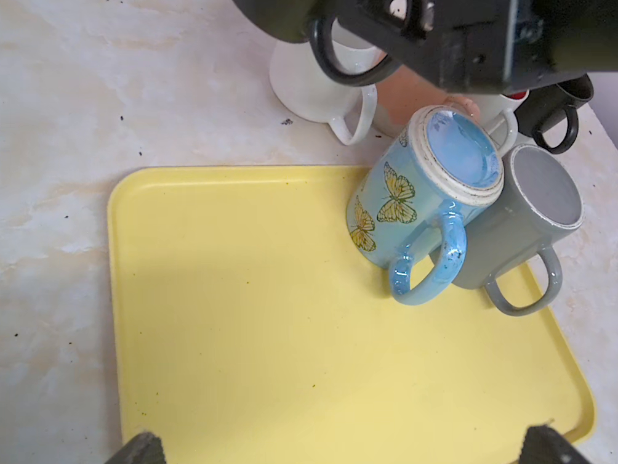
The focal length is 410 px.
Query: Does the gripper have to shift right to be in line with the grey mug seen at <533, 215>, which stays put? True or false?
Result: True.
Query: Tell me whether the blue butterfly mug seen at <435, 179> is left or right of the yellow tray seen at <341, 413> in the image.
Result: right
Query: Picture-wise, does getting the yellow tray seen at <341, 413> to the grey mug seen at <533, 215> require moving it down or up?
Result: up
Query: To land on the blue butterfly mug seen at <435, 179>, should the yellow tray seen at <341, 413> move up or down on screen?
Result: up
